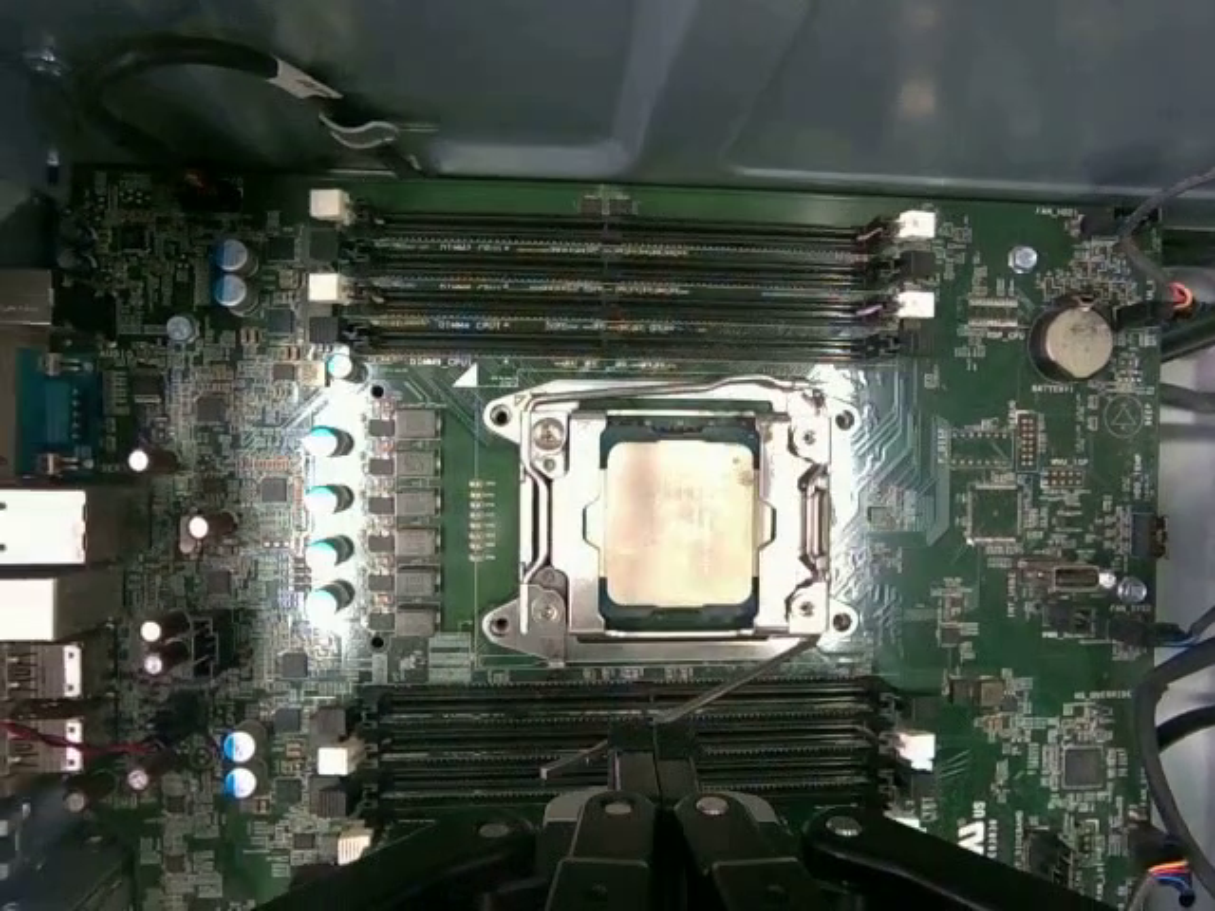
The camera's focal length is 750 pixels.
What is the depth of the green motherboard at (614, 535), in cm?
20.8
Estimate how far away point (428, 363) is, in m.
0.201
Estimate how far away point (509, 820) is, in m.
0.105
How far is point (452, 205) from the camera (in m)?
0.199
